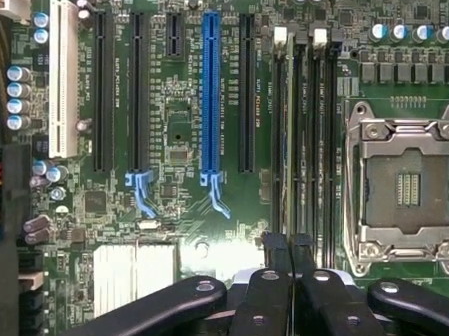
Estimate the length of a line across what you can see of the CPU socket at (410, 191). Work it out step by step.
True size ≈ 8.4 cm
Edge pixels: (409, 119), (411, 261)
Size in the image = √((411 - 409)² + (261 - 119)²) = 142 px
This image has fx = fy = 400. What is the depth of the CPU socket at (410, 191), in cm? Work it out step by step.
Depth = focal length × true size / size in the image = 400 × 8.4 / 142 = 23.7 cm
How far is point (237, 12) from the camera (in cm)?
23.0
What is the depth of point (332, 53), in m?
0.219
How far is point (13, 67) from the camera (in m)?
0.216
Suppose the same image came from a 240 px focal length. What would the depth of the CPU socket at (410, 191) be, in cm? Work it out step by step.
Depth = focal length × true size / size in the image = 240 × 8.4 / 142 = 14.2 cm
